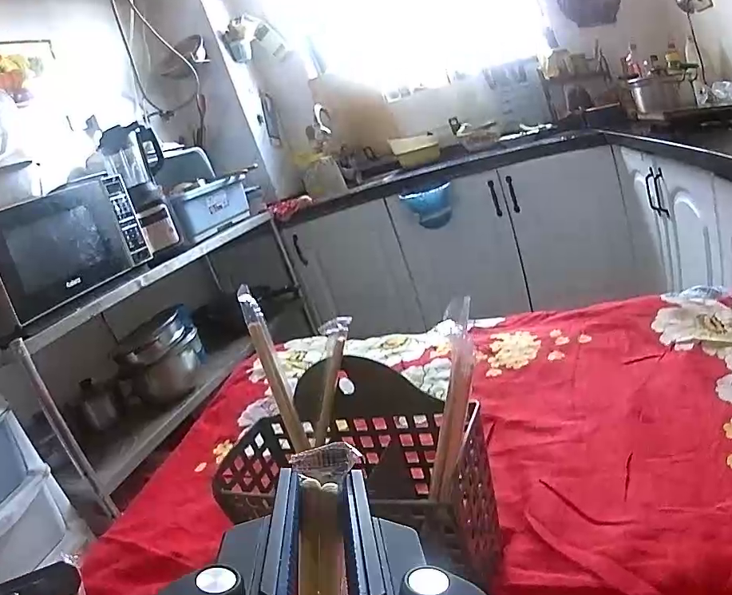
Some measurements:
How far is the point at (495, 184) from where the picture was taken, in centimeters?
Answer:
158.0 centimeters
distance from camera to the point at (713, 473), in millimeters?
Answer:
278 millimeters
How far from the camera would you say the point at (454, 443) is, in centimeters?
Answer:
22.5 centimeters
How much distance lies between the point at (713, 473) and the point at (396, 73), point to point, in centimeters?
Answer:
218.1 centimeters
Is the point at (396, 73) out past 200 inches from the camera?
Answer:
no
